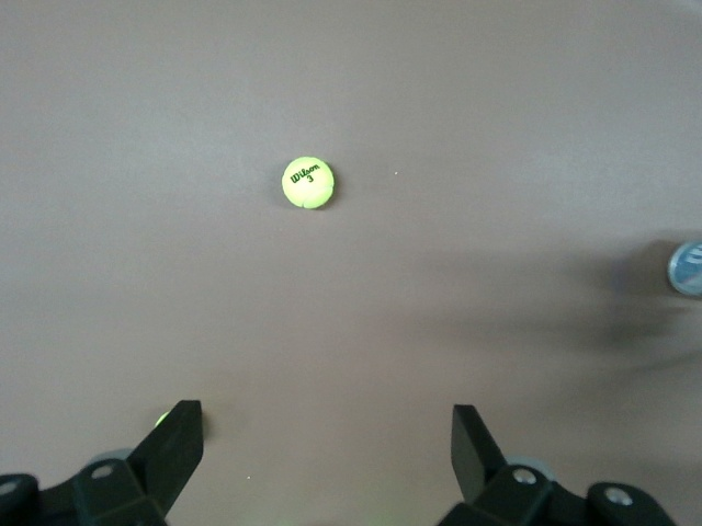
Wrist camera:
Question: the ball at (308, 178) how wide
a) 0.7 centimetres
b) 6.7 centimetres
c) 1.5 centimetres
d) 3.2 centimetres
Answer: b

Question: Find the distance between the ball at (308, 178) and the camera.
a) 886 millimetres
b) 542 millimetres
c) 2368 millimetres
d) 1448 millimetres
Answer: b

